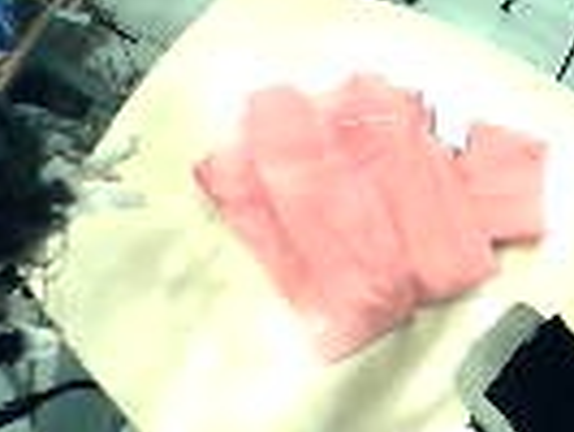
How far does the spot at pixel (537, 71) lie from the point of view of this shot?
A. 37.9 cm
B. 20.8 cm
A
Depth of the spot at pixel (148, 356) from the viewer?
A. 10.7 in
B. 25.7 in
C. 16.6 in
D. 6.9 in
C
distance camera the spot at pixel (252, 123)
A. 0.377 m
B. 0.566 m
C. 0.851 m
A
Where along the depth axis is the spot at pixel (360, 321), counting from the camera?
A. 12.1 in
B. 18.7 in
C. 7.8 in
A
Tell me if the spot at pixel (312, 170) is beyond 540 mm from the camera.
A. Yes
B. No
B
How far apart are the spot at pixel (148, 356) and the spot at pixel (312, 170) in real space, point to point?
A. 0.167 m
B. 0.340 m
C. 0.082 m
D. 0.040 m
B
